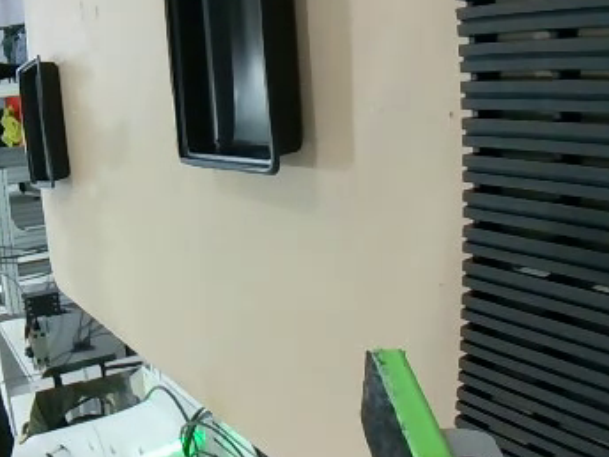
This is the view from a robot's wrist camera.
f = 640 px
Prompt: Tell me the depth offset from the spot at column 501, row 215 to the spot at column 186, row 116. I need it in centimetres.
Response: ~21.0cm.

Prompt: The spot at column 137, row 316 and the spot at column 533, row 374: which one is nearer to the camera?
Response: The spot at column 533, row 374.

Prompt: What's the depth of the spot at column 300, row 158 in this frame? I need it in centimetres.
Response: ~41.4cm.

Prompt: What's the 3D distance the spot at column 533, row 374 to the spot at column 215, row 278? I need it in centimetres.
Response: ~32.7cm.

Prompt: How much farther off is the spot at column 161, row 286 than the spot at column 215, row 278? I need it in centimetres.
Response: ~10.2cm.

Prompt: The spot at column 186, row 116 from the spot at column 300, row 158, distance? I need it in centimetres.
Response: ~11.5cm.

